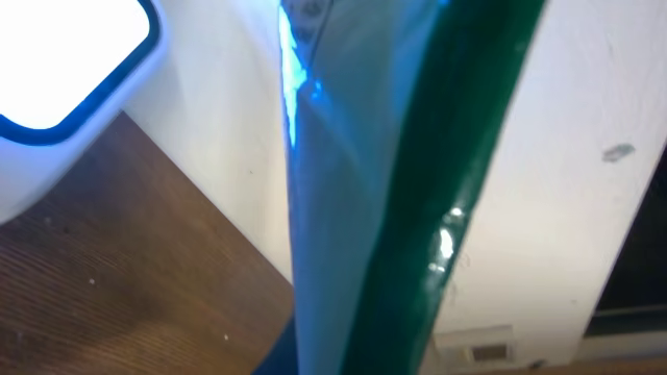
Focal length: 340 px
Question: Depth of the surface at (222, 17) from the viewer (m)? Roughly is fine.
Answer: 0.20

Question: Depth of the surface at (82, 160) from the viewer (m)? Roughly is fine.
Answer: 0.21

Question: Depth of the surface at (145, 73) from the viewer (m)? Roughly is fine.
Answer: 0.16

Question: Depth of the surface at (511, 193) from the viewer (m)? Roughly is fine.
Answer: 0.31

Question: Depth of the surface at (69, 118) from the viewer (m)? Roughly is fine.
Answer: 0.13

